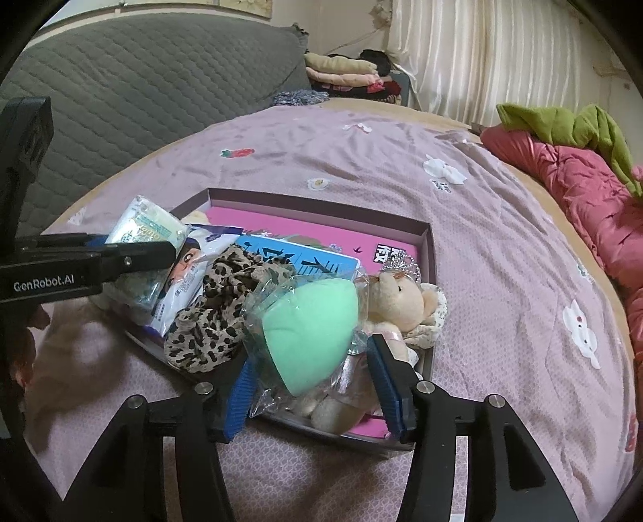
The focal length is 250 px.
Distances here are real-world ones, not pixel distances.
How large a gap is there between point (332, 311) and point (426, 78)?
276.8cm

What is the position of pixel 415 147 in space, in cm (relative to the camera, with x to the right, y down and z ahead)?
(22.6, -29.4, 48.8)

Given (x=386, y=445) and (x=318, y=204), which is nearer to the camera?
(x=386, y=445)

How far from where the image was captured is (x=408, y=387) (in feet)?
0.242

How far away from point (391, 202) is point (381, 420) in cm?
27.6

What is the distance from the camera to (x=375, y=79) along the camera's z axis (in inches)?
50.93

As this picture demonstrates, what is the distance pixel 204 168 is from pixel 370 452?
1.630ft

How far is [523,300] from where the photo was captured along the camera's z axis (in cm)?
19.8

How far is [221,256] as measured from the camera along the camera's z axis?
0.533ft

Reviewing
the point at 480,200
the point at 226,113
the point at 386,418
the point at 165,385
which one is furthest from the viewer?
the point at 226,113

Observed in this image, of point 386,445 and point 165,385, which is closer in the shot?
point 386,445

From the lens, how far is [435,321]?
131 mm

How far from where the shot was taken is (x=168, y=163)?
1.463 ft

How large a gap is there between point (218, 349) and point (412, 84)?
2.763 m

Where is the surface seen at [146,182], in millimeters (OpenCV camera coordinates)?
(-342, -185, 384)

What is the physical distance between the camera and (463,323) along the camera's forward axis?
0.185 metres

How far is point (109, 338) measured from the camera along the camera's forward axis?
156 mm

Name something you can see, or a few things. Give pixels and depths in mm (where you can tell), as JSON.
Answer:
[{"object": "grey quilted headboard", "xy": [141, 80]}, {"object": "teddy bear", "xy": [398, 305], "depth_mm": 128}, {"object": "bagged green sponge", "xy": [310, 333], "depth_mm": 99}]
